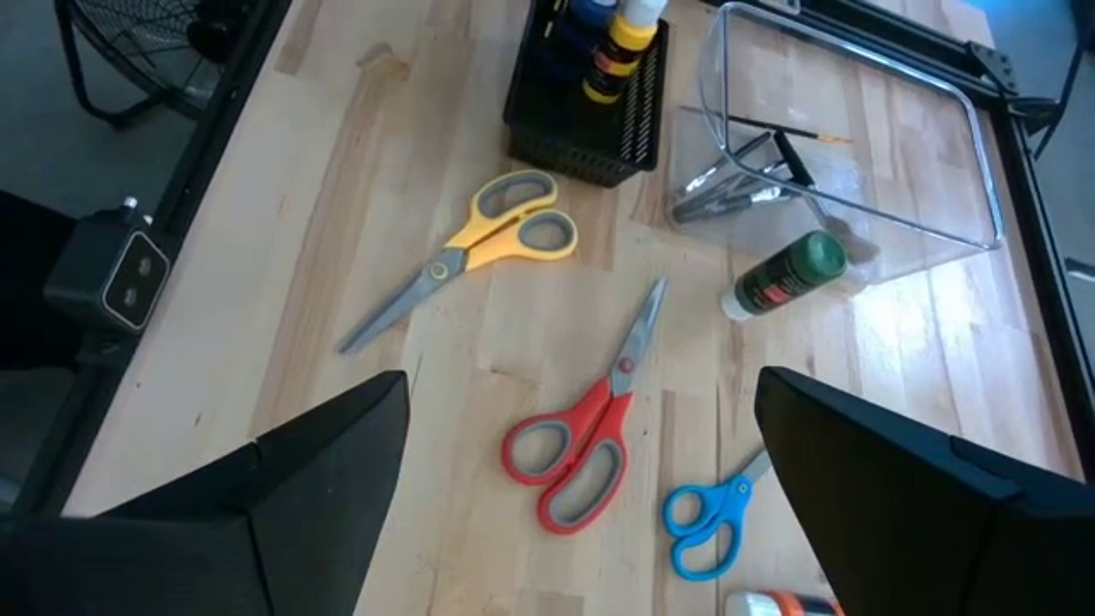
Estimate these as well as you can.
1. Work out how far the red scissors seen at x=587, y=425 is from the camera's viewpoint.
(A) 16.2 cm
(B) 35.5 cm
(B) 35.5 cm
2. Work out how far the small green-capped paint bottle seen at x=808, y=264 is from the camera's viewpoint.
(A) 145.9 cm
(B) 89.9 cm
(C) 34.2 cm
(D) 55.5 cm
(C) 34.2 cm
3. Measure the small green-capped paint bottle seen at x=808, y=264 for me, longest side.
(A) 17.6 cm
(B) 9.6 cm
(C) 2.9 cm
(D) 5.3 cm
(B) 9.6 cm
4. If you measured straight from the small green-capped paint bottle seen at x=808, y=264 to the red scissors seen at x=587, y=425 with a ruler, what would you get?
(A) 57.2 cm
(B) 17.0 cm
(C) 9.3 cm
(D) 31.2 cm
(B) 17.0 cm
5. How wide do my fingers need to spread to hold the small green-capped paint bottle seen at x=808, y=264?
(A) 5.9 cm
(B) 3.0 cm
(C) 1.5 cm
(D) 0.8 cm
(B) 3.0 cm
